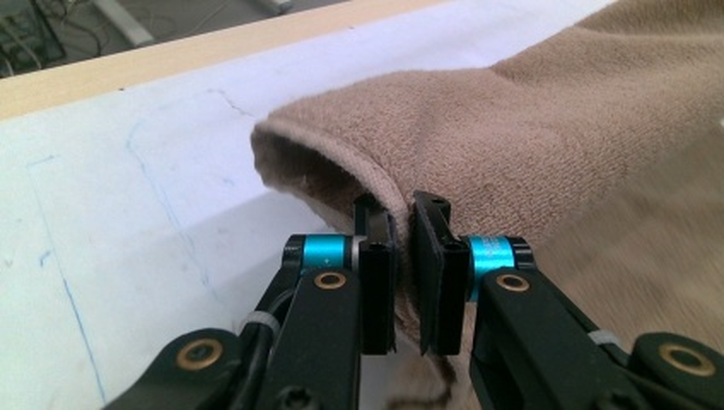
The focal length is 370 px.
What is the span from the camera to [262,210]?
8.18 inches

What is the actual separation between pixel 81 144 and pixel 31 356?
0.126 metres

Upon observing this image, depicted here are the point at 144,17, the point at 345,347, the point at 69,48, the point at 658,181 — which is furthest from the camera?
the point at 144,17

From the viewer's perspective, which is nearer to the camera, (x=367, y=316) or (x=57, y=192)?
(x=367, y=316)

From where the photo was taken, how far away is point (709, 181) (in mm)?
267

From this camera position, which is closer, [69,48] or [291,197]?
[291,197]

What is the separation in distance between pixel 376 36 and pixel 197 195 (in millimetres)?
226

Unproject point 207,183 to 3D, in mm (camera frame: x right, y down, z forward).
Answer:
(-90, -13, 215)

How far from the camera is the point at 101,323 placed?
0.162m

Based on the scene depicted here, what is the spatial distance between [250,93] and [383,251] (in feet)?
0.740

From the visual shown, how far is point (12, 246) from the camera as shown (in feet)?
0.586

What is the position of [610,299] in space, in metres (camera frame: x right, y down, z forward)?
(0.134, 0.051, 0.199)

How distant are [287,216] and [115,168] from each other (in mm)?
106

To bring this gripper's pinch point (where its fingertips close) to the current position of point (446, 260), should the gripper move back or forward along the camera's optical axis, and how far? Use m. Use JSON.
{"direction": "back", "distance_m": 0.035}

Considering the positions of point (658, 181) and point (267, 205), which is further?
point (658, 181)

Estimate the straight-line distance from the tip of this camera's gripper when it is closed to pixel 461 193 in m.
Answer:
0.033

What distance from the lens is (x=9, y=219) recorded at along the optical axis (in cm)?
18.7

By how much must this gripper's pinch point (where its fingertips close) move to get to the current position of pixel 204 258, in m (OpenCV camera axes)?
(-0.089, 0.020, 0.073)

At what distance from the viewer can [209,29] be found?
1.406 meters

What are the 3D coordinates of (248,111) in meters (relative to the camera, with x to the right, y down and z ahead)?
(-0.079, -0.065, 0.256)

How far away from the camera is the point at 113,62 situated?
10.86 inches

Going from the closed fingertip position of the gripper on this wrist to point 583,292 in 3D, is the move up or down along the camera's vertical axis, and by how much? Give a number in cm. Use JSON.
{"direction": "down", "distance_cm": 4.0}

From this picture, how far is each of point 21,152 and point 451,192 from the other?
244 millimetres

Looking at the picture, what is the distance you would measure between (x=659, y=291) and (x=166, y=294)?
0.859ft

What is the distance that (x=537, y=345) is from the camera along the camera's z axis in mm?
56

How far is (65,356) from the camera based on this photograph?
6.01 inches

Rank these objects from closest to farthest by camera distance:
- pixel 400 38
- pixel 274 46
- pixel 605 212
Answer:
pixel 605 212 → pixel 274 46 → pixel 400 38
